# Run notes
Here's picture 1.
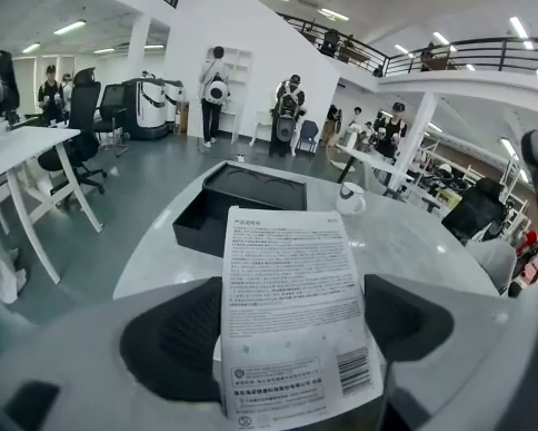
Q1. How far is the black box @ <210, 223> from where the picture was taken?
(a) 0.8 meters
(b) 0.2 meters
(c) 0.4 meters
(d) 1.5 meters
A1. c

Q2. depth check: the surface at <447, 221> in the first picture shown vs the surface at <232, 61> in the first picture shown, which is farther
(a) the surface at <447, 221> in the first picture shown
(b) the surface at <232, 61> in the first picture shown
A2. b

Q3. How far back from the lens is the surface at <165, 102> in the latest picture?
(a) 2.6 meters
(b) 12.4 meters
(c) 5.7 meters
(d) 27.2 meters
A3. a

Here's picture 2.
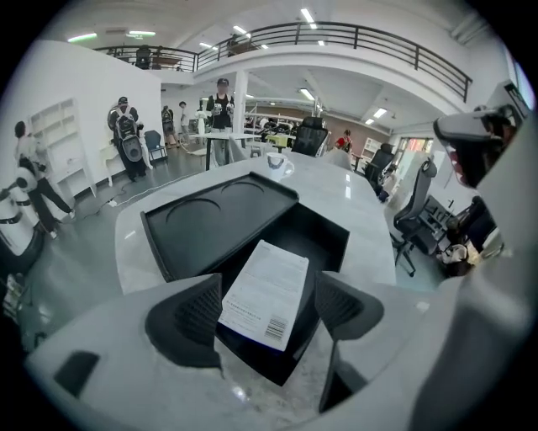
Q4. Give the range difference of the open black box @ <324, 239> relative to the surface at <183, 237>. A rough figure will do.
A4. 0.1 meters

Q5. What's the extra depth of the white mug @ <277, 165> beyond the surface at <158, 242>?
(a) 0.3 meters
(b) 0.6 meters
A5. a

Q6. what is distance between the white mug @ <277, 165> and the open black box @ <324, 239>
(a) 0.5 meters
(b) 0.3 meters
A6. b

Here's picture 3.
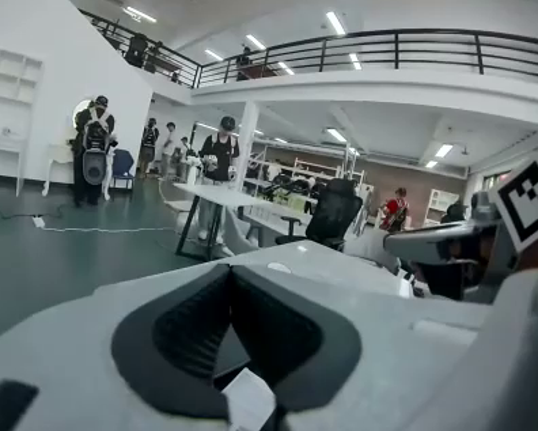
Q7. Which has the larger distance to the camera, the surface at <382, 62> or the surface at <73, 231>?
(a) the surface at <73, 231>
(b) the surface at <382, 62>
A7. b

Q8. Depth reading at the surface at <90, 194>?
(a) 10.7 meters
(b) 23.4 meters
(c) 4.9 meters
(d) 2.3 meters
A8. d

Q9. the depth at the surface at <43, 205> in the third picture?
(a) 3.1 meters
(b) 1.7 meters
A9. b

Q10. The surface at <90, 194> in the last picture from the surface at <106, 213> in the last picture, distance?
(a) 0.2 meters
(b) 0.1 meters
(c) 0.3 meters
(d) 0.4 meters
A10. d

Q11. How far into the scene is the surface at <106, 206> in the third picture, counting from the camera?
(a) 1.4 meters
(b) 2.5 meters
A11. b

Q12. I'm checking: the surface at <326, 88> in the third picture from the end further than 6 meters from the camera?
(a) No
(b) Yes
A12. a

